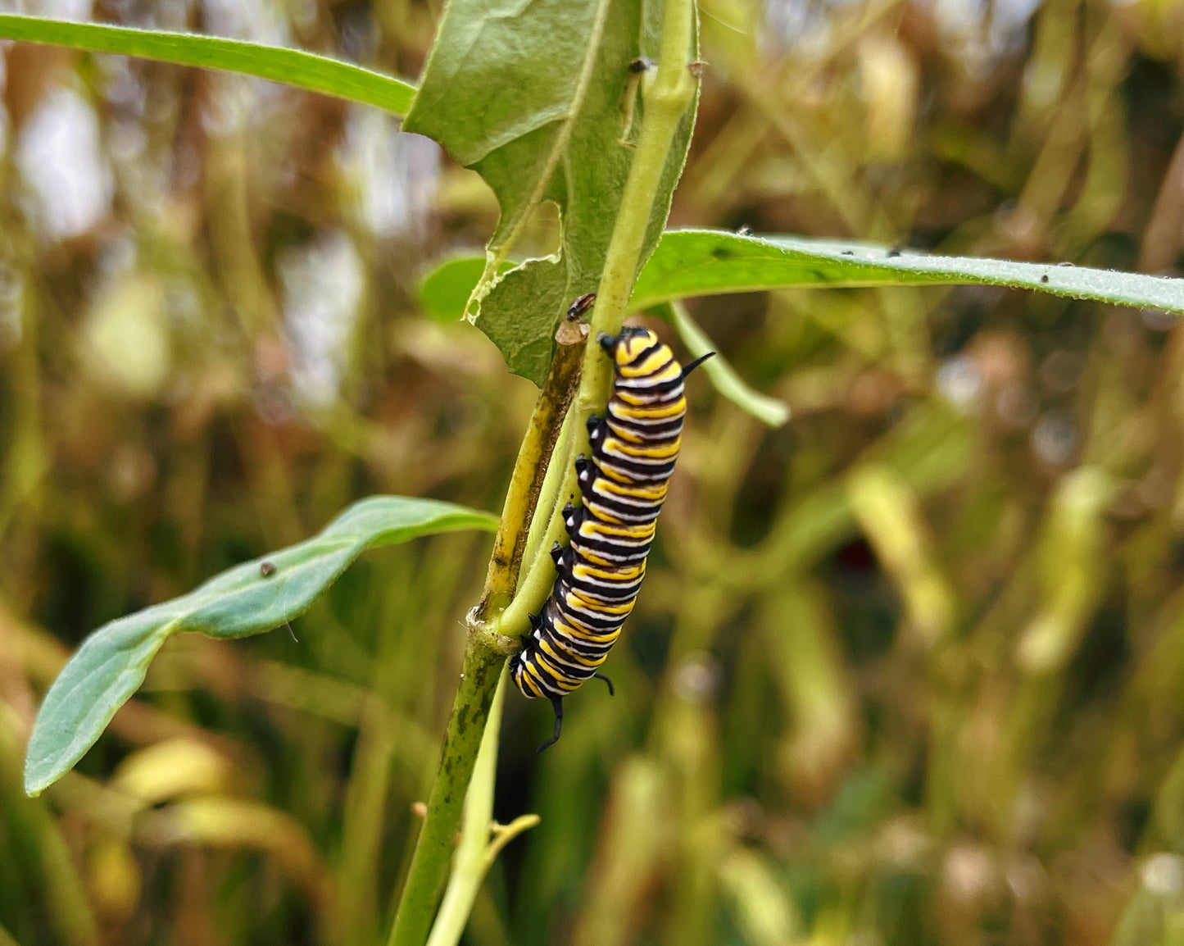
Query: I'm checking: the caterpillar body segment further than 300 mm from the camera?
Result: Nope.
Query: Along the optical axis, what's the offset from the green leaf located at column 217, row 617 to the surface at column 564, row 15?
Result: -21 mm.
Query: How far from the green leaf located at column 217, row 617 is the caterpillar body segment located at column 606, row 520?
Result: 41 mm.
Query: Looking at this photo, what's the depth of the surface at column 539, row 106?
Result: 109 mm.
